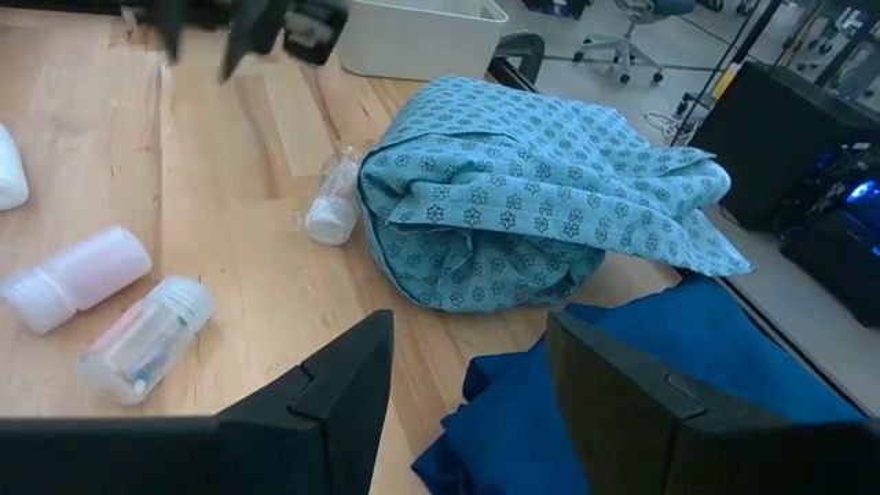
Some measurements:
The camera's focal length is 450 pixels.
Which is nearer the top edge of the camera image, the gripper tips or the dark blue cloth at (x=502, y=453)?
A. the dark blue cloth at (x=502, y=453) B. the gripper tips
B
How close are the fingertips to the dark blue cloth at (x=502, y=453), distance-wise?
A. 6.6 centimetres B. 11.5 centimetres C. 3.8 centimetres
B
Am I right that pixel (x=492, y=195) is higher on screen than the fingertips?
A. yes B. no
A
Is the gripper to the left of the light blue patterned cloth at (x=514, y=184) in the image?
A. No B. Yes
B
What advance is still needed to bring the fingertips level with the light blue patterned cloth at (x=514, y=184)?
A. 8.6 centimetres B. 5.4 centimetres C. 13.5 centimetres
C
